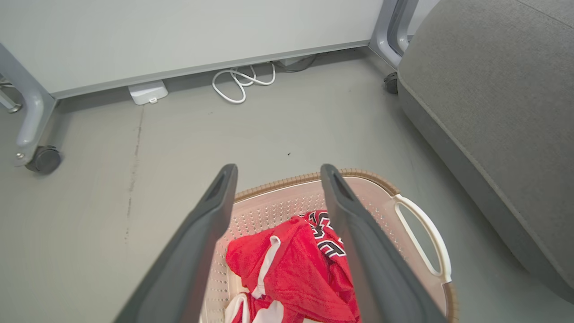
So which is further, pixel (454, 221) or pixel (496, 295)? Pixel (454, 221).
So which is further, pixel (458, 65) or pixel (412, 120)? Pixel (412, 120).
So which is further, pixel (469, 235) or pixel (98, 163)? Pixel (98, 163).
